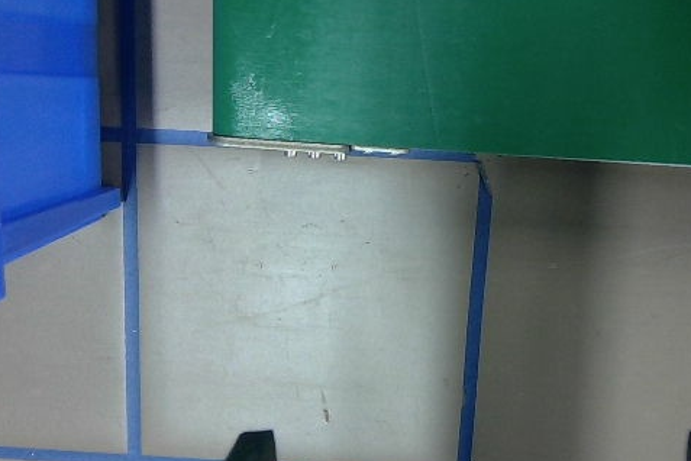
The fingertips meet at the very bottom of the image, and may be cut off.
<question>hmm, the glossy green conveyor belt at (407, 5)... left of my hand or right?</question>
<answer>left</answer>
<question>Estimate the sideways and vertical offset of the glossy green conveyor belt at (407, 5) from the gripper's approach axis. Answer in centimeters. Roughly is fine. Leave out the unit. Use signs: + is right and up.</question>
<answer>(-3, 14)</answer>
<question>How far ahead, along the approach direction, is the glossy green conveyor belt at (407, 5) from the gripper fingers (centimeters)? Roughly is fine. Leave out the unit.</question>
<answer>23</answer>
